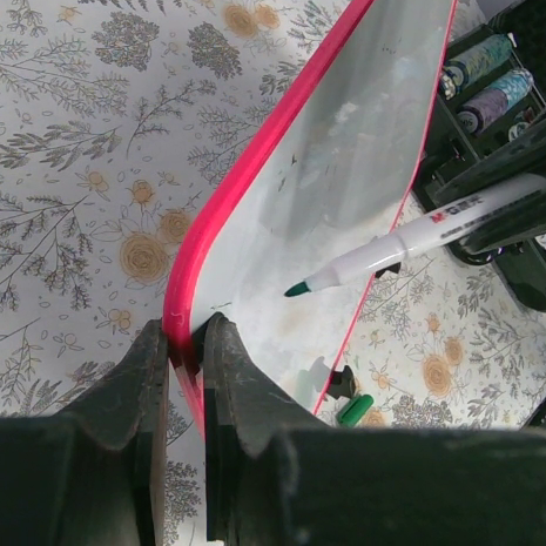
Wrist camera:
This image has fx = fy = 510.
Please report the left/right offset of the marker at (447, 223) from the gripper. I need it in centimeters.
Around 7.1 cm to the right.

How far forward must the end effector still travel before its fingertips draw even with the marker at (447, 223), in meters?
Approximately 0.018 m.

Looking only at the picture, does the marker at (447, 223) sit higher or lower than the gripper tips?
The marker at (447, 223) is higher in the picture.

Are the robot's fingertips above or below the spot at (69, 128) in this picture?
In the picture, the robot's fingertips are below the spot at (69, 128).

